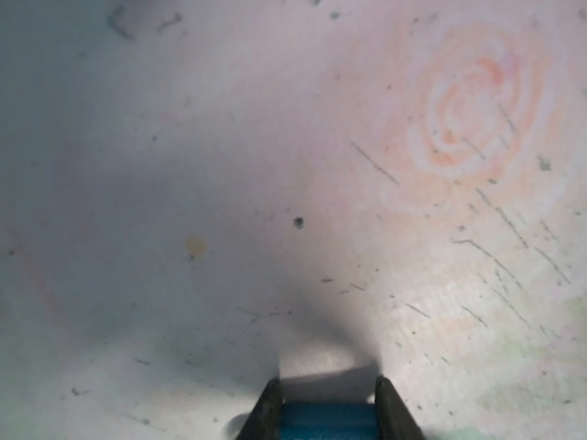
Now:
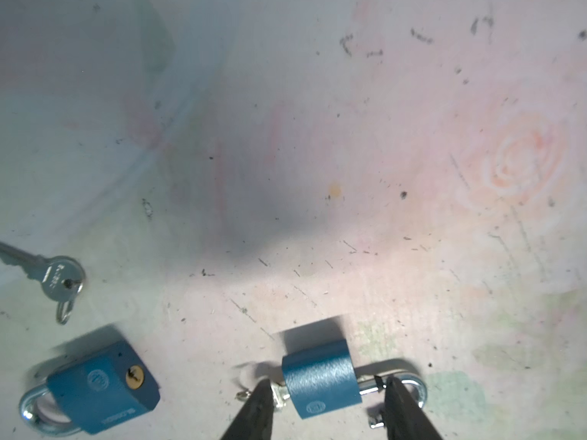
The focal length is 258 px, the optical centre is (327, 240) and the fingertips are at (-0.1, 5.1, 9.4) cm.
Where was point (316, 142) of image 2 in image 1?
[140, 188]
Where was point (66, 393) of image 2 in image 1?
out of view
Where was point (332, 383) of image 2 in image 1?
out of view
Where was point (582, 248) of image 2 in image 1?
out of view
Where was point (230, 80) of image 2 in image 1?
out of view
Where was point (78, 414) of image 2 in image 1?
out of view
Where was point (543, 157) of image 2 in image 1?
[511, 95]
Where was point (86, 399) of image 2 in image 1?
out of view
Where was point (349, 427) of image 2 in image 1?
out of view
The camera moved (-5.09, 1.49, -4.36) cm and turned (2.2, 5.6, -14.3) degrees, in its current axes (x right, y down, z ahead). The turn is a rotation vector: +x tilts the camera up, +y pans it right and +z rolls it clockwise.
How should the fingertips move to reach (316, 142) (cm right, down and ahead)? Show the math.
In image 1: (140, 188)
Lens distortion: small
Without the rotation = (140, 188) rotated by (-2.2, -5.6, 14.3) degrees = (120, 144)
Disparity in x = 120 − 316 = -196 px
Pixels from centre = 120 − 327 = -207 px
Depth = (focal length × move right − pixels from centre × move ahead) / disparity = (258 × (-5.09) − (-207) × (-4.36)) / (-196) = (-1313.22 − 902.52) / (-196) = -2215.74 / (-196) = 11.3 cm
Right of the camera ≈ -0.5 cm
Down from the camera ≈ -4.0 cm
From the fingertips = (right, down, depth) − fingertips = (-0.5, -4.0, 11.3) − (-0.1, 5.1, 9.4) = (-0.4, -9.1, 1.9) cm
Between the fingers? no
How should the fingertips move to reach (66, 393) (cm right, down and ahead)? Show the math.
In image 1: out of view, so can't triangulate
Estimated depth ≈ 12.4 cm
Right of the camera ≈ -12.6 cm
Down from the camera ≈ 6.8 cm
From the fingertips = (right, down, depth) − fingertips = (-12.6, 6.8, 12.4) − (-0.1, 5.1, 9.4) = (-12.5, 1.7, 3.0) cm
Between the fingers? no
